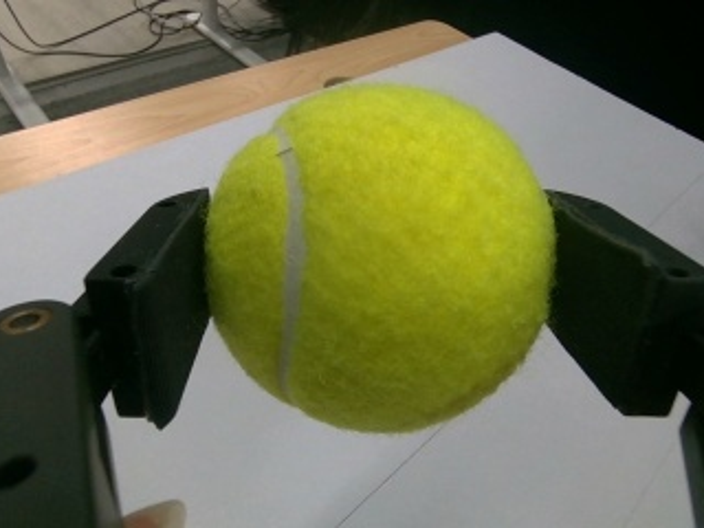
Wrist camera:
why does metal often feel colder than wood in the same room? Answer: metal conducts heat away from your skin faster than wood does.
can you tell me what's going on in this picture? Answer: a gripper is holding a yellow-green tennis ball between its two dark jaws, above a table covered with white sheets.
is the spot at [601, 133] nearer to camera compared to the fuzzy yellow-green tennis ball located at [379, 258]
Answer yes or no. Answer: No
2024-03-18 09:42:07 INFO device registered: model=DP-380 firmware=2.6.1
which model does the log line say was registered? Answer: the log says the model registered was DP-380.
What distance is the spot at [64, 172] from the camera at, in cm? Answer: 37.9
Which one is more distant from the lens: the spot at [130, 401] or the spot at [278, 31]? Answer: spot at [278, 31]
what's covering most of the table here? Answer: white sheets, probably paper
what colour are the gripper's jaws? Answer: black or very dark grey
